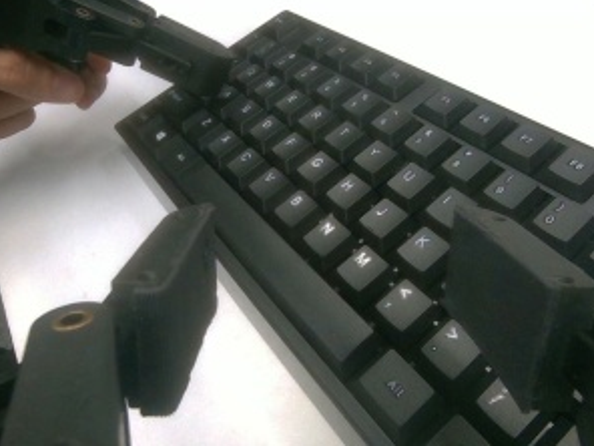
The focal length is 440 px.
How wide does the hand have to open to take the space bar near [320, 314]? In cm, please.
1.7
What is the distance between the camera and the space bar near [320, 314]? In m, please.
0.143
